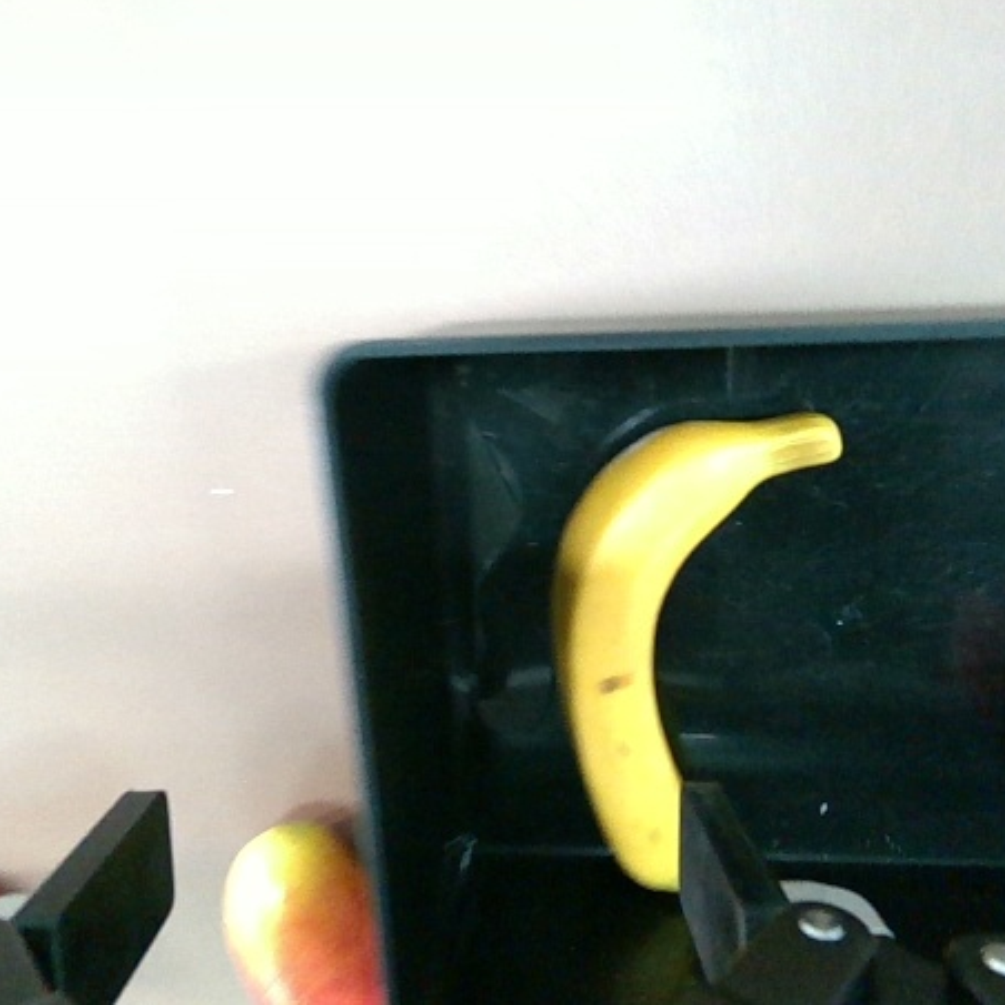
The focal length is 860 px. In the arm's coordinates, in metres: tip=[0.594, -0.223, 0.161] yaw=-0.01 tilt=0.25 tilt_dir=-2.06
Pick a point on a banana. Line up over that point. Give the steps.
Banana: pixel (643, 628)
Where the gripper would land: (509, 510)
Gap right in the image ≈ 0.048 m
Gap up in the image ≈ -0.030 m
Image right, in the arm's axes = (cos(yaw), sin(yaw)) = (cos(-0.01), sin(-0.01)) = (1.000, -0.010)
Image up, in the arm's axes = (-sin(yaw), cos(yaw)) = (0.010, 1.000)
Move = gap right × image right + gap up × image up = 0.048 × (1.000, -0.010) + (-0.030) × (0.010, 1.000) = (0.048, -0.030) m
Target = tip + move = (0.594, -0.223) + (0.048, -0.030) = (0.642, -0.253) m
Distance to move = √(0.048² + (-0.030)²) = 0.057 m
Lined up already (within 0.02 m)? 0.057 ≥ 0.02, so no
